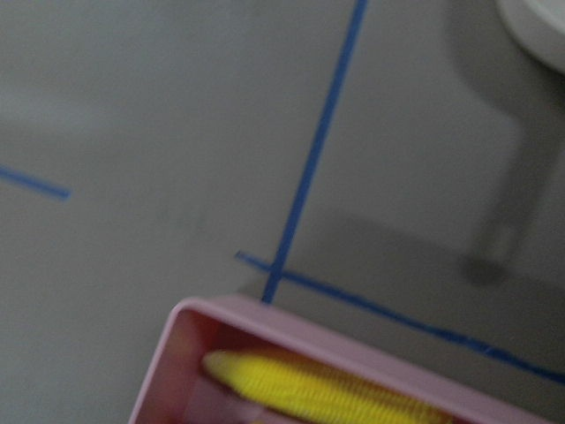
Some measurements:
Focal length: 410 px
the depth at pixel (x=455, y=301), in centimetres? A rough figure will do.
33 centimetres
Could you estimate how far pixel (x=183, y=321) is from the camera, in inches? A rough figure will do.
11 inches
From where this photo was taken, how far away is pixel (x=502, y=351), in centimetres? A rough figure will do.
33 centimetres
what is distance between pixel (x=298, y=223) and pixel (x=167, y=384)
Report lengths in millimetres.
161 millimetres
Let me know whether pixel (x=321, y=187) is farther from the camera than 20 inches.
no
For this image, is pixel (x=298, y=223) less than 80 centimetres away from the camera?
yes
